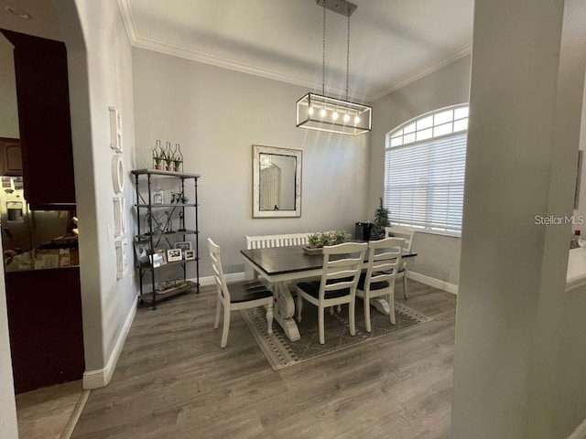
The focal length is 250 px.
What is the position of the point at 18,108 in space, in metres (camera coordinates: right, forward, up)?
(-1.91, 1.77, 0.77)

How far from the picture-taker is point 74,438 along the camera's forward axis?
4.75ft

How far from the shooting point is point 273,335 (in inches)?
100

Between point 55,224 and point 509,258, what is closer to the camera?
point 509,258

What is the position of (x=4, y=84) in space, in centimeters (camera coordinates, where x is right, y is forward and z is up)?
(-338, 298, 158)

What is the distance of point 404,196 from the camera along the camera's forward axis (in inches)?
178

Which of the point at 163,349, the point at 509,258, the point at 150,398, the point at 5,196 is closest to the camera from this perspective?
the point at 509,258

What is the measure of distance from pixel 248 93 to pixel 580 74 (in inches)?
150

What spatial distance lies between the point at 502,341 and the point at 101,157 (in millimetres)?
2622

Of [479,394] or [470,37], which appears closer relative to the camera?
[479,394]

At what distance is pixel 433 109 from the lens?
392 cm

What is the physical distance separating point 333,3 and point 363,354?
3460 mm

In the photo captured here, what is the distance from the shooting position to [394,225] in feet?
15.5

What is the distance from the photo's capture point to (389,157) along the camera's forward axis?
478 centimetres

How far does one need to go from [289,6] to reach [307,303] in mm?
3507

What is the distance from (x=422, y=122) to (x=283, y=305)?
367 centimetres

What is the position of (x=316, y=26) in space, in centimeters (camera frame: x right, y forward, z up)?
(28, 304, 231)

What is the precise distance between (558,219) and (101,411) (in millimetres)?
2616

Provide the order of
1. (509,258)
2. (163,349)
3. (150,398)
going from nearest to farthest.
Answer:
(509,258), (150,398), (163,349)

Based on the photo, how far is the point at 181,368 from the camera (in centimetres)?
205

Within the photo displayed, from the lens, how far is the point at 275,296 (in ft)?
9.45

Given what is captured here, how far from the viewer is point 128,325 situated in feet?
8.65

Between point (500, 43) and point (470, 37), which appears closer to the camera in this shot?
point (500, 43)
